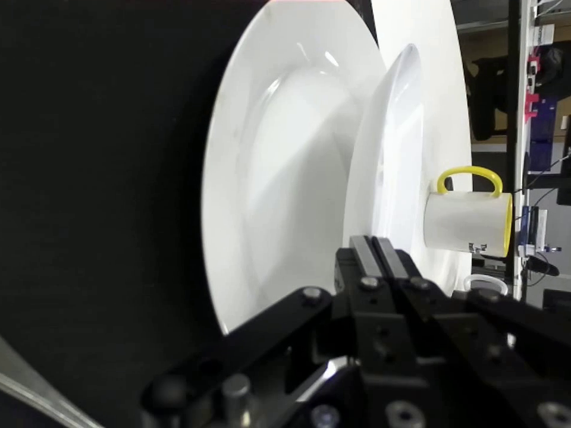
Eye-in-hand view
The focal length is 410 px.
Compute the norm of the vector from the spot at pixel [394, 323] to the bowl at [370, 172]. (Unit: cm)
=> Looks like 9.7 centimetres.
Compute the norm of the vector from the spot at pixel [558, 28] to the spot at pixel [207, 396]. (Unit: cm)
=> Looks like 387.1 centimetres.
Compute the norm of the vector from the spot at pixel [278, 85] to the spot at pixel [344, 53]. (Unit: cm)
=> Looks like 6.6 centimetres.
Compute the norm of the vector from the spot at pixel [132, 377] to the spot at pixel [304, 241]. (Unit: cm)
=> Looks like 13.0 centimetres.
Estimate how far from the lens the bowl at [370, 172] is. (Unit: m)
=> It's roughly 0.183 metres from the lens.
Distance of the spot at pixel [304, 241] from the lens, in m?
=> Maybe 0.260 metres.
